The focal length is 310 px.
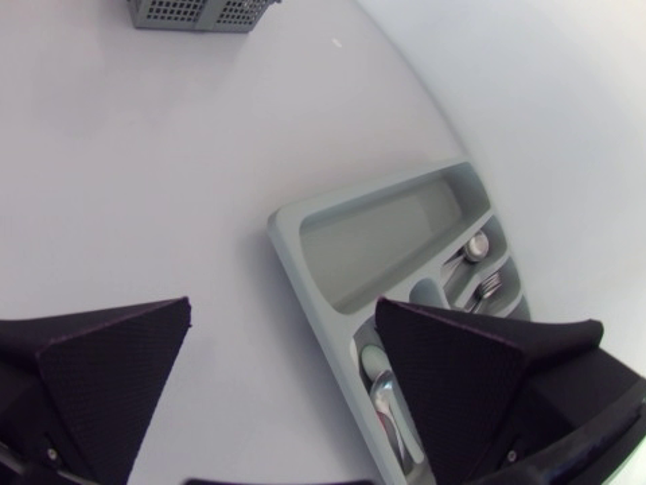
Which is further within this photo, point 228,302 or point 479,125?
point 479,125

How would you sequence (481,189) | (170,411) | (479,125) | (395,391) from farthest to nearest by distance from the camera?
(479,125) → (481,189) → (395,391) → (170,411)

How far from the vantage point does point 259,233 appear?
0.214 metres

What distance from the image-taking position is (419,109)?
505 mm

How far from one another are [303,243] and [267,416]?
12.9 centimetres

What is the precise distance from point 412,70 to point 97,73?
63.2 cm

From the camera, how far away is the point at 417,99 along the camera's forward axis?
20.79 inches

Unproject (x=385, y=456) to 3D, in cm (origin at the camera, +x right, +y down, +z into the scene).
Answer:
(5.0, 15.5, 18.1)

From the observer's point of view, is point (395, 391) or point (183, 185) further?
point (395, 391)

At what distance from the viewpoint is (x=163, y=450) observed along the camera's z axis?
0.412 ft

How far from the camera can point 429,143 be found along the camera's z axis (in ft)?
1.545

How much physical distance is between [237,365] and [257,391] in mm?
22

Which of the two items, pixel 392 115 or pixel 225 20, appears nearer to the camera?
pixel 225 20

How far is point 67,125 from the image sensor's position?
5.60 inches

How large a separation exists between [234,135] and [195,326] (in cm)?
15.1

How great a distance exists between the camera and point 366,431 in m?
0.182

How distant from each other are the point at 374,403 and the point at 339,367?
2.66 inches

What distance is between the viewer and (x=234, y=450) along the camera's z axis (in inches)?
5.94

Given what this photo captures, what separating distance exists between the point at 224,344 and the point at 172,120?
0.165 metres

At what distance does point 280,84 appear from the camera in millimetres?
289

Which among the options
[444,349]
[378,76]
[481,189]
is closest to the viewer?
[444,349]

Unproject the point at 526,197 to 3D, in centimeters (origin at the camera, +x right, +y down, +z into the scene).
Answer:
(43.0, -8.6, 53.3)

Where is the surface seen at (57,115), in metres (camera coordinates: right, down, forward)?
(-0.181, -0.087, 0.137)
